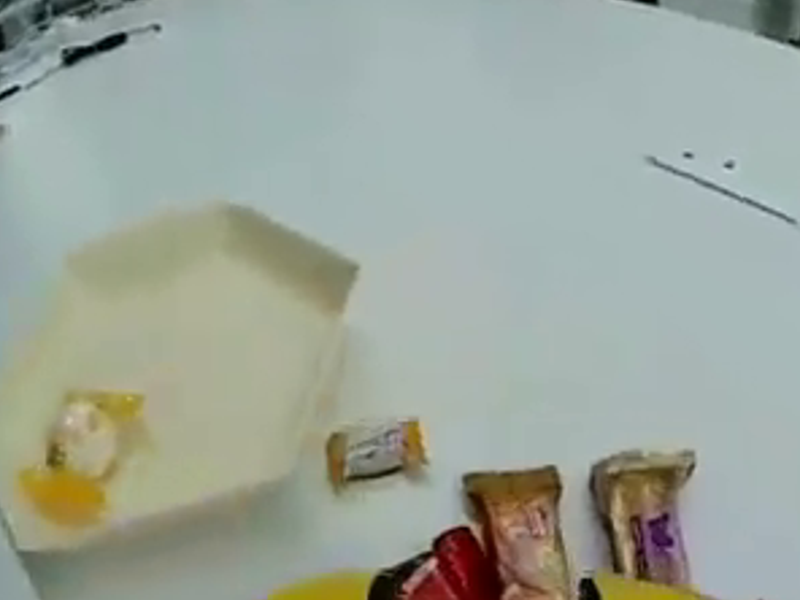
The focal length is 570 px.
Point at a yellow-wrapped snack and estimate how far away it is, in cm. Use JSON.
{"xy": [95, 431], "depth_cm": 20.3}
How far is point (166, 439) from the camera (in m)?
0.222
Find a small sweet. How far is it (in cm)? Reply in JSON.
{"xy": [366, 450], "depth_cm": 21.7}
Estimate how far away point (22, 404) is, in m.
0.228
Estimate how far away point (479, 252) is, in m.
0.323
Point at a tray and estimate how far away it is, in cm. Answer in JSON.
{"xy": [209, 309], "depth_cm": 27.9}
